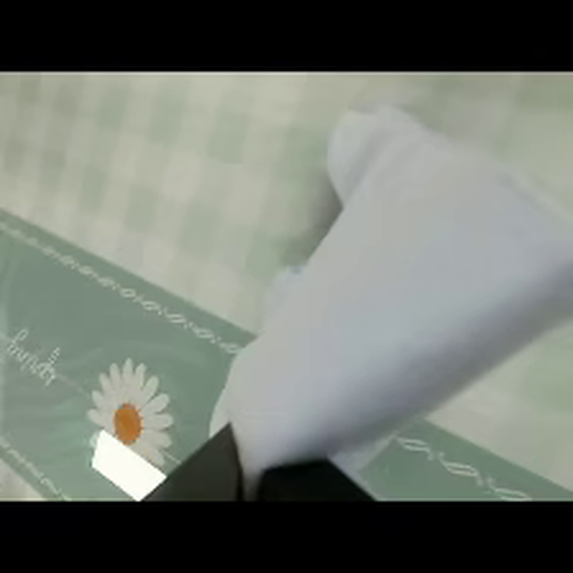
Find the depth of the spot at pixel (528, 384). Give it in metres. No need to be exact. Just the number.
0.35
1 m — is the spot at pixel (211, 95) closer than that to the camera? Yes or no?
yes
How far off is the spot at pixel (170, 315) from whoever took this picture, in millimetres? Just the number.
533
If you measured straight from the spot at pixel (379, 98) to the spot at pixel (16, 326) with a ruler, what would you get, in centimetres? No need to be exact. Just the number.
49
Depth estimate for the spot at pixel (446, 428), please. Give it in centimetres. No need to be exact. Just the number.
38
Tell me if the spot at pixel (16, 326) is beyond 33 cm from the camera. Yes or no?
yes
